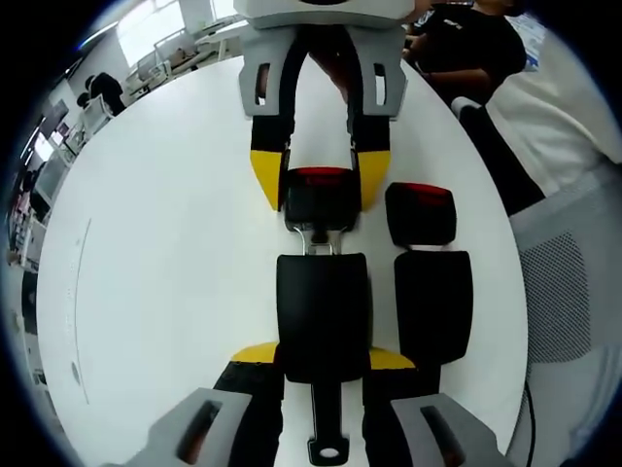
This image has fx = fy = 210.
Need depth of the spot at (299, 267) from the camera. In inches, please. 4.3 inches.
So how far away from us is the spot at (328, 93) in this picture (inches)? 8.3 inches.
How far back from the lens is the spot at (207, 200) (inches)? 6.2 inches.
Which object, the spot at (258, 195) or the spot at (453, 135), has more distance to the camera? The spot at (453, 135).
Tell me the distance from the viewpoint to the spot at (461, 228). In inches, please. 6.1 inches.
